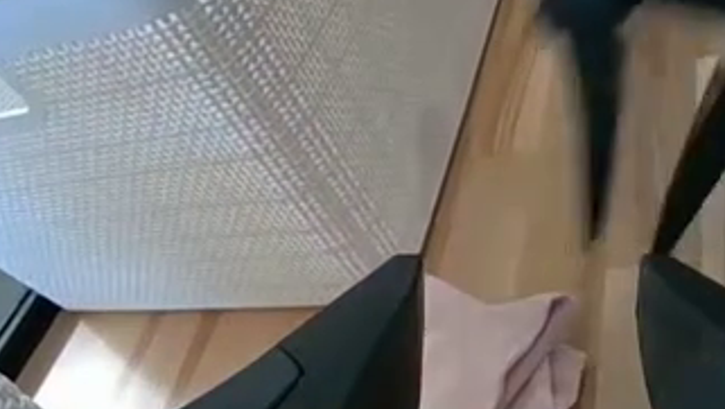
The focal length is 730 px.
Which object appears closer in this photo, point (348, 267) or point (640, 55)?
point (348, 267)

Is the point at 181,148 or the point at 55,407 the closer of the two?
the point at 181,148

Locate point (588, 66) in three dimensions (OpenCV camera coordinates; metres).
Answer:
(0.065, -0.039, 0.201)

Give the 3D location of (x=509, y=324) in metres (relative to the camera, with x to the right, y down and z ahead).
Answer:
(0.065, 0.052, 0.317)

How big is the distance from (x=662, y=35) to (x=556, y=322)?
209 mm

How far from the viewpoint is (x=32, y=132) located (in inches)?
12.87

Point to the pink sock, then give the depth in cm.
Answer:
(491, 396), 29.6 cm

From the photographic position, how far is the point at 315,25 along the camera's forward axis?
304 mm

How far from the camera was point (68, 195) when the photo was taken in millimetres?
365

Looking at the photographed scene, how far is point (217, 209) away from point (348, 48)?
92mm

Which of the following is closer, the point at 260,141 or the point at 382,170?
the point at 260,141

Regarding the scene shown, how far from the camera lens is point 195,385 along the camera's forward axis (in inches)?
16.03

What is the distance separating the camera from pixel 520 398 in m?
0.293

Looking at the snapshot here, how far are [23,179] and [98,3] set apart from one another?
143 mm

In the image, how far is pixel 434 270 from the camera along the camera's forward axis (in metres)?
0.382

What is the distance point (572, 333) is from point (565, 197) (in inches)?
3.24

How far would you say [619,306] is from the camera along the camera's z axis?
31.3 cm

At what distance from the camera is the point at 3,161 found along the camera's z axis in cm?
35.4
